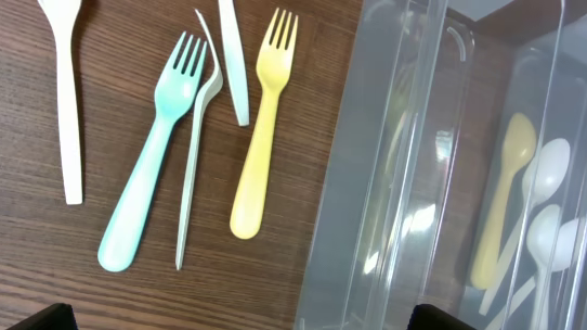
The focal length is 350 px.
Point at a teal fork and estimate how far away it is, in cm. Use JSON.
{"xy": [178, 81], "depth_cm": 23.1}
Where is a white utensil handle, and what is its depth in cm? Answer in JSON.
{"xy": [67, 110], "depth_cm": 21.5}
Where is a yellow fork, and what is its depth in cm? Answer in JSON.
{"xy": [274, 61], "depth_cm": 24.9}
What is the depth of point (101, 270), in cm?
22.5
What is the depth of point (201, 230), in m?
0.24
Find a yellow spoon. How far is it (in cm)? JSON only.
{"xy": [520, 136], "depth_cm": 30.9}
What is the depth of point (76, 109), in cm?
21.6
